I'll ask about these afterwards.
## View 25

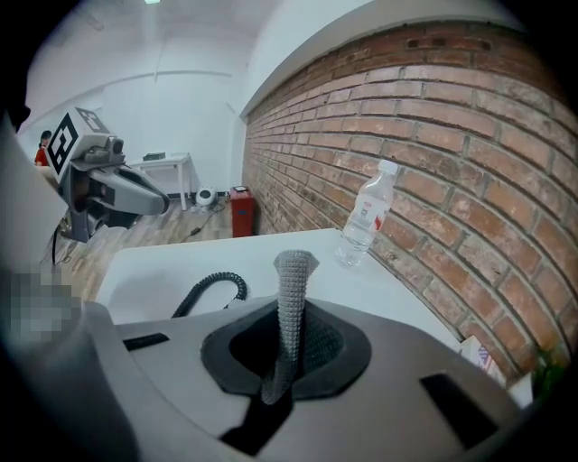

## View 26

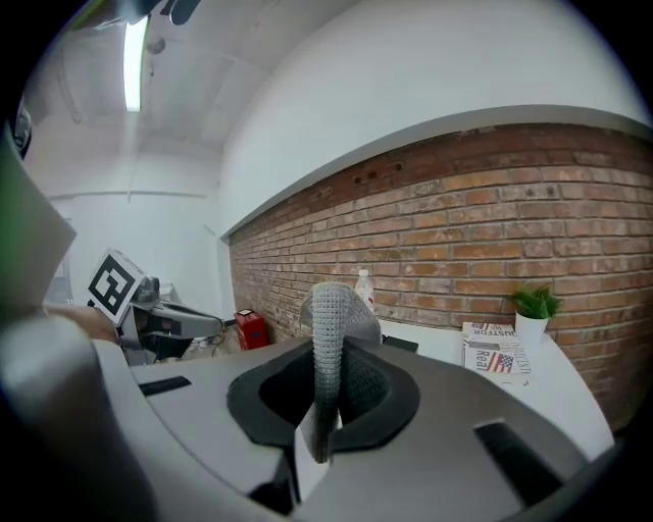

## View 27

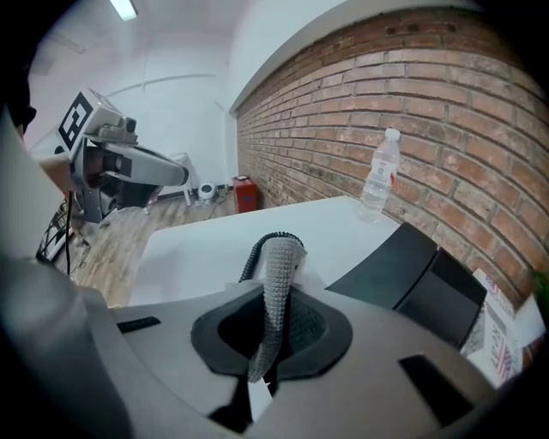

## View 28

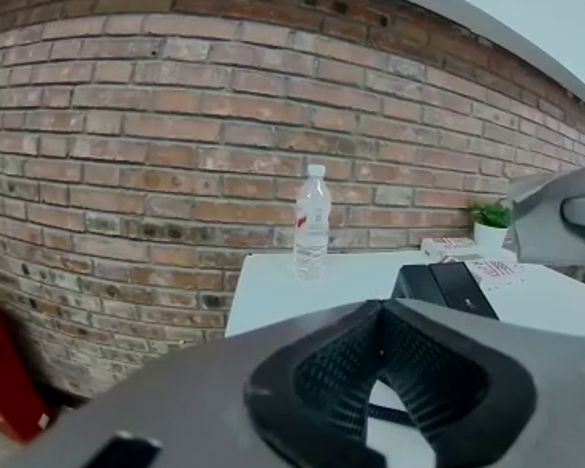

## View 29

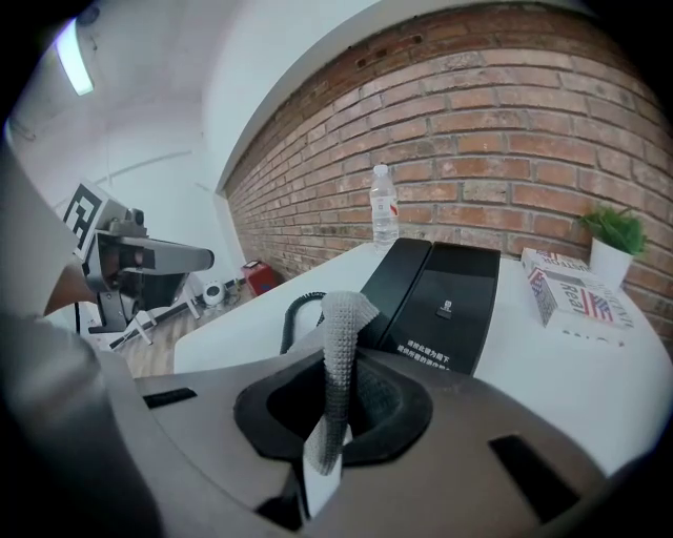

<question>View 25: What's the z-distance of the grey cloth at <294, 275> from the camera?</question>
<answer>8.7 cm</answer>
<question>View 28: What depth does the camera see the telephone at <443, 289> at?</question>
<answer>29.3 cm</answer>
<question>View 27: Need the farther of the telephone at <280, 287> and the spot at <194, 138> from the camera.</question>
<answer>The spot at <194, 138></answer>
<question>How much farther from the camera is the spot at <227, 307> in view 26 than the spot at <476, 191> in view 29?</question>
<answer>192.6 cm</answer>
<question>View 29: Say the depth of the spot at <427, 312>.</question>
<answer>11.6 cm</answer>
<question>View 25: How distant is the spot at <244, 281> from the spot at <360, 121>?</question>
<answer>51.4 cm</answer>
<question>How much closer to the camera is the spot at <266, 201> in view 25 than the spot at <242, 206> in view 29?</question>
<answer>38.3 cm</answer>
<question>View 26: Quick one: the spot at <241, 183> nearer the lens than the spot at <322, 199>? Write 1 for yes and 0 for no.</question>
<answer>0</answer>
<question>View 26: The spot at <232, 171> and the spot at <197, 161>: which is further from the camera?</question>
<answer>The spot at <197, 161></answer>
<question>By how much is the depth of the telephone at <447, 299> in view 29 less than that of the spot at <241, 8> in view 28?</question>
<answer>31.3 cm</answer>
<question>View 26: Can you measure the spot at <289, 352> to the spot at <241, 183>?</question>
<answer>171.8 cm</answer>
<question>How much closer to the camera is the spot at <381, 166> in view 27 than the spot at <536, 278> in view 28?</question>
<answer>18.7 cm</answer>
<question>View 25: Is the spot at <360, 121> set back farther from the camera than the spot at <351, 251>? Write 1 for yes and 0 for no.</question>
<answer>1</answer>
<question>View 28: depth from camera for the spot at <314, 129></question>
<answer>52.5 cm</answer>
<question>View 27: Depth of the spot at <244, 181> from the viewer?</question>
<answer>126.2 cm</answer>
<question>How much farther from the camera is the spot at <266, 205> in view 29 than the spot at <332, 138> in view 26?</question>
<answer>49.5 cm</answer>
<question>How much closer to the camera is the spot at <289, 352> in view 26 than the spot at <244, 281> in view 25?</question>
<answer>12.5 cm</answer>
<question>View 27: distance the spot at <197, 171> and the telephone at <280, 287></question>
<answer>270.5 cm</answer>
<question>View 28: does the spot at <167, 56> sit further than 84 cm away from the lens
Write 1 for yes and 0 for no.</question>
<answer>0</answer>
